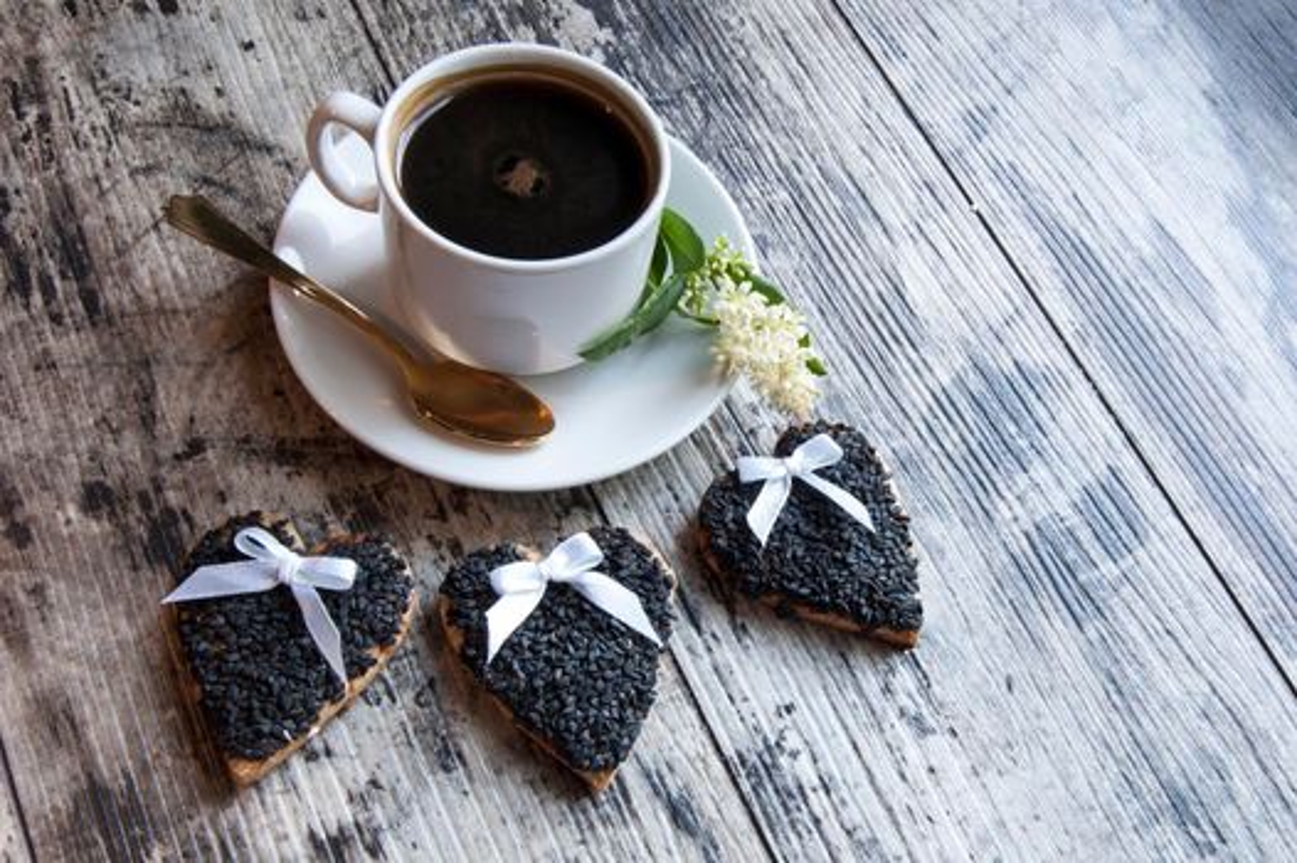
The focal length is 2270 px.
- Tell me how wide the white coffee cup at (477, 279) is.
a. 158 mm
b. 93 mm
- b
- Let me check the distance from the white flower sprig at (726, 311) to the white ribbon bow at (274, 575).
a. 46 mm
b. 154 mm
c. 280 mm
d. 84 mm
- b
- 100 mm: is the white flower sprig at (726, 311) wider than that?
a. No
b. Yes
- a
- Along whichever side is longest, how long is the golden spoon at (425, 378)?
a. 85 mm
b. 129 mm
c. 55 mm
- b
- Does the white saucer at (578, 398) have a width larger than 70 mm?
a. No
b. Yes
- b
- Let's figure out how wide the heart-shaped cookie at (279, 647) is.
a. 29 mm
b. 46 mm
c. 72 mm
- c
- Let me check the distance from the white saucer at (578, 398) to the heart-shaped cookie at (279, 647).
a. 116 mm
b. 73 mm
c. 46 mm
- a
